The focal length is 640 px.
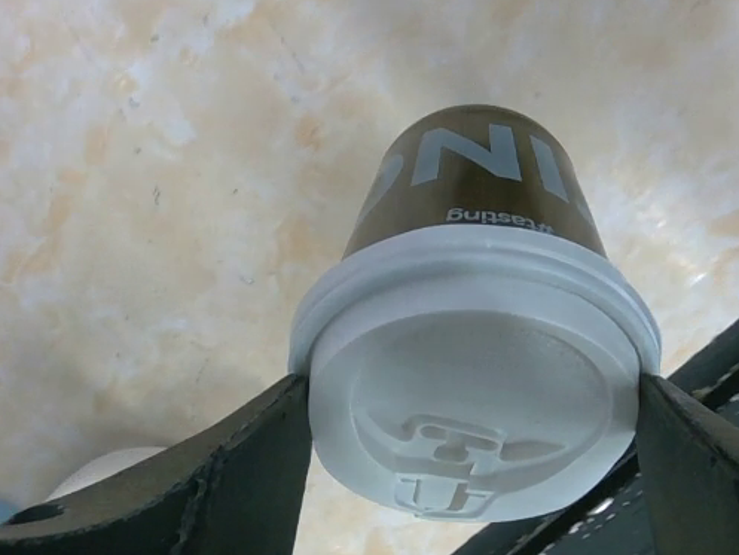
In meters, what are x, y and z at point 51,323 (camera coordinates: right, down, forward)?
(-0.141, 0.021, 0.314)

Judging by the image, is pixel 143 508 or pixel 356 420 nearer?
pixel 143 508

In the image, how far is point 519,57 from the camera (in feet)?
0.947

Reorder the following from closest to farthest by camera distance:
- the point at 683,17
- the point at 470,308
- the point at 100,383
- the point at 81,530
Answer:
the point at 81,530 → the point at 470,308 → the point at 683,17 → the point at 100,383

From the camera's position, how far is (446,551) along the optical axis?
336mm

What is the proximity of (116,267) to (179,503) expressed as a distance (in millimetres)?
244

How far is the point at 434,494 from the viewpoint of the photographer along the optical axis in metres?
0.148

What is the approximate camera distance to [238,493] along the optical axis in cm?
10.1

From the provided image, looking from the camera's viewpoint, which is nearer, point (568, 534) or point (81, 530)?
point (81, 530)

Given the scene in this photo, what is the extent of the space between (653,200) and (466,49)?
11.5 cm

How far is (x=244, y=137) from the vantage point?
297 millimetres

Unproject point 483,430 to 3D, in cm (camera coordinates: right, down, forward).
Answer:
(2.5, 3.4, 13.8)

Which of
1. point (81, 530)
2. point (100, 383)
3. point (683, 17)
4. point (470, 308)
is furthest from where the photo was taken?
point (100, 383)

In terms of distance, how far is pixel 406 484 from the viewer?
14.8 cm

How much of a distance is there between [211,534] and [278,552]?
0.105 ft

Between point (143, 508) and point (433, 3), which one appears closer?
point (143, 508)

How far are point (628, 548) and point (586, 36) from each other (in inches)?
10.63

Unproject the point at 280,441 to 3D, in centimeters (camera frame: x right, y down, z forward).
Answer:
(-1.6, 3.0, 12.1)

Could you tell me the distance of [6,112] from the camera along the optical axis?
0.974ft

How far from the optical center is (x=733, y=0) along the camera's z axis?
0.924ft

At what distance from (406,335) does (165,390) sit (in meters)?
0.222

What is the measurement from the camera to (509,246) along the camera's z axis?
12.3cm

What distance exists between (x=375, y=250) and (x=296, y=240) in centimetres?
18.0
